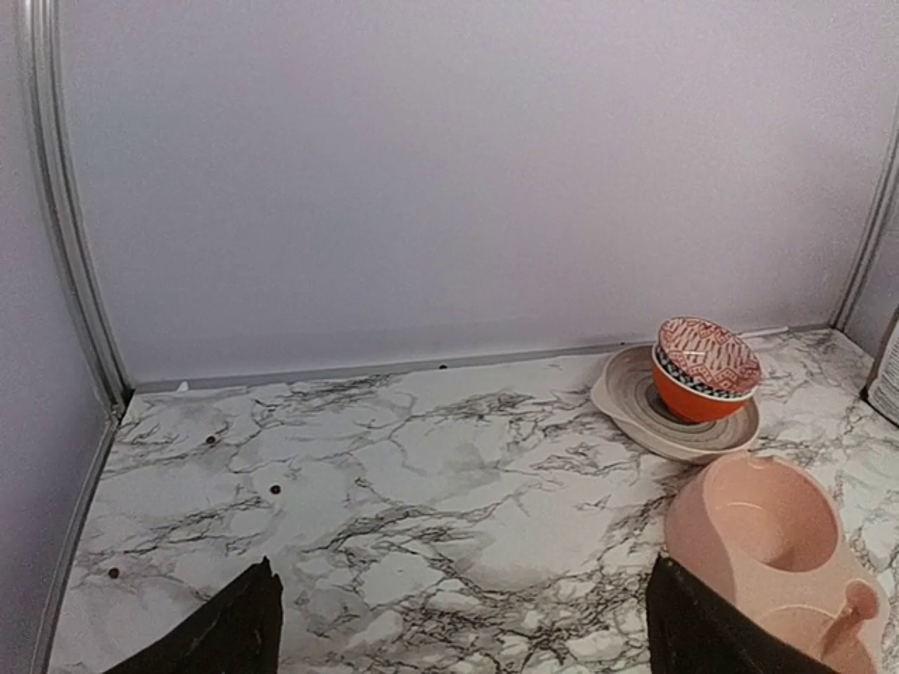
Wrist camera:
gap between jaw tips and the pet food @ (274, 489) in mm? Roughly is fine.
=> From the fingertips, the distance to the pet food @ (274, 489) comes to 316 millimetres.
